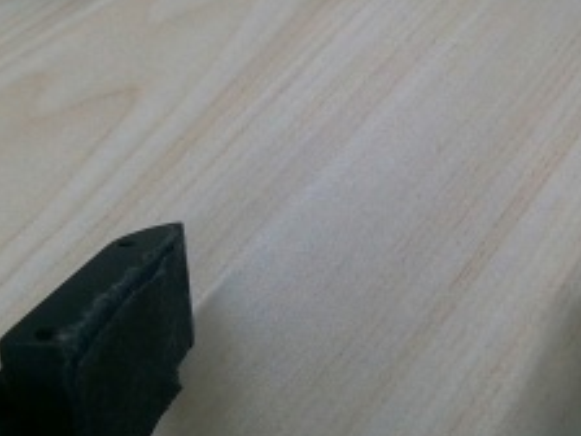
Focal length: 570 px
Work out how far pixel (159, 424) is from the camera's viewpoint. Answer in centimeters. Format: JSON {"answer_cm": 10.3}
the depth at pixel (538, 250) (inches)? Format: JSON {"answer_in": 4.3}
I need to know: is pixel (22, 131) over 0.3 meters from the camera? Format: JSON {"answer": false}
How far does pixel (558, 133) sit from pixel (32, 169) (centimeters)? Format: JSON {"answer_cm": 11.8}
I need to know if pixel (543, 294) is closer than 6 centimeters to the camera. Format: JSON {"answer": false}
